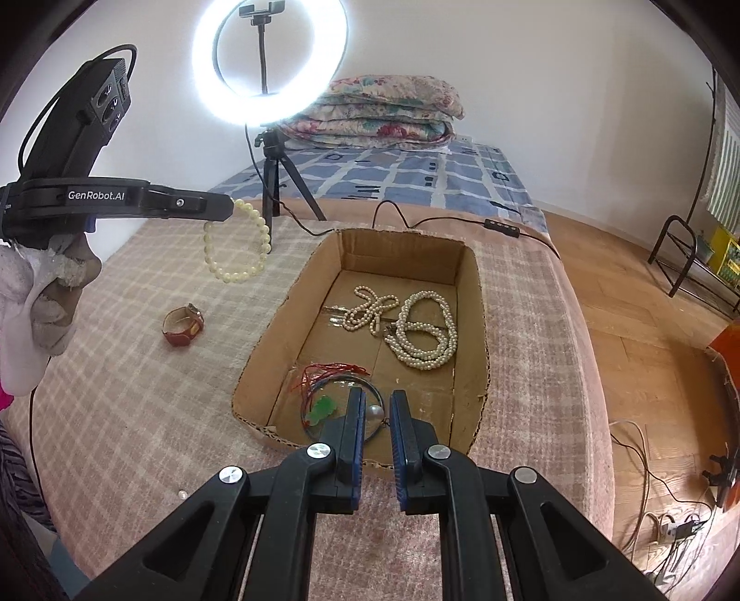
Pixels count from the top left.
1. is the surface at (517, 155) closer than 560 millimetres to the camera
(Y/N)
N
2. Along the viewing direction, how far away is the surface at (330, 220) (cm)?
Depth: 49.5 centimetres.
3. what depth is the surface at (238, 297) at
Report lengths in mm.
Maybe 353 millimetres.
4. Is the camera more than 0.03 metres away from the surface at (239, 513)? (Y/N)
Y
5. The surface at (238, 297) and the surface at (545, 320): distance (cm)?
It's about 39.9 centimetres.
